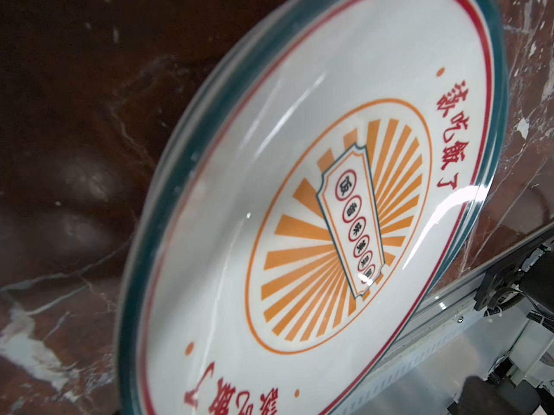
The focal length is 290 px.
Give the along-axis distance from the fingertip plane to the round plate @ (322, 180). 1.7 inches
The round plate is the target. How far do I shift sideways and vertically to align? Right 0.1 inches and up 2.1 inches
